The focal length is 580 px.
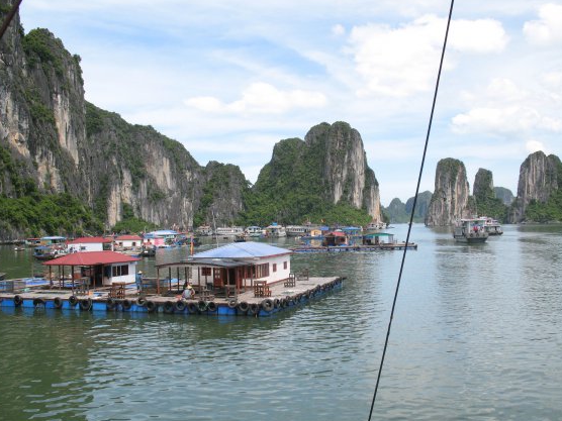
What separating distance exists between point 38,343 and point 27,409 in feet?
31.6

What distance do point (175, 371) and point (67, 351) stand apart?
628 cm

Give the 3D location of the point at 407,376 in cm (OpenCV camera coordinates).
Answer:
(458, 599, 2084)

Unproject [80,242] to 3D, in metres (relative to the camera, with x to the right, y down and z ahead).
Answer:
(-26.72, 4.32, 77.66)

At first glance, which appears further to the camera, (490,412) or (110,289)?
(110,289)

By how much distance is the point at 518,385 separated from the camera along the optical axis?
64.4 feet

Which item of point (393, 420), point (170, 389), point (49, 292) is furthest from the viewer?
point (49, 292)

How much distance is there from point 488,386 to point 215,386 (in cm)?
931

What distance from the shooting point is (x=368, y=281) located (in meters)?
50.5

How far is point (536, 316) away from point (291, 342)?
14.9 metres

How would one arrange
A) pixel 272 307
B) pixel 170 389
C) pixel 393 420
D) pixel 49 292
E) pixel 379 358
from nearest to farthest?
pixel 393 420
pixel 170 389
pixel 379 358
pixel 272 307
pixel 49 292

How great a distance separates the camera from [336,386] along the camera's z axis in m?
19.7

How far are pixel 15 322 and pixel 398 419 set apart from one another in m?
23.6

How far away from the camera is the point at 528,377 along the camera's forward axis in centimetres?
2049

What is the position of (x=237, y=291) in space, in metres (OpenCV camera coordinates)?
(-2.56, 4.72, 33.85)

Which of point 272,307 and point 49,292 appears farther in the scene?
point 49,292

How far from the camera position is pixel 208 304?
3236 cm

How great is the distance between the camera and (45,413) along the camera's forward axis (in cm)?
1758

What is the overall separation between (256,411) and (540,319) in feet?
65.7

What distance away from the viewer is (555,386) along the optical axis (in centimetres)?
1943

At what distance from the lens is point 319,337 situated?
27.1 meters

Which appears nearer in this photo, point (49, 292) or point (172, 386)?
point (172, 386)

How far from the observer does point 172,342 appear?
26.5 m
